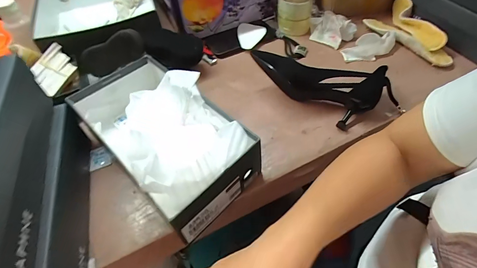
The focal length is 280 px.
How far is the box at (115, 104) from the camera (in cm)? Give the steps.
Edge pixels: (111, 73), (232, 202)
Physical size across the line of sight: about 28.5 cm
Apparent size = sqrt((232 - 111)^2 + (202 - 73)^2) = 177 px
Depth = focal length * physical size / apparent size = 280 * 28.5 / 177 = 45.1 cm
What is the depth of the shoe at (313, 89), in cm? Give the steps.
Edge pixels: (250, 51), (403, 112)
Physical size across the line of sight: about 29.7 cm
Apparent size = sqrt((403 - 250)^2 + (112 - 51)^2) = 165 px
Depth = focal length * physical size / apparent size = 280 * 29.7 / 165 = 50.4 cm
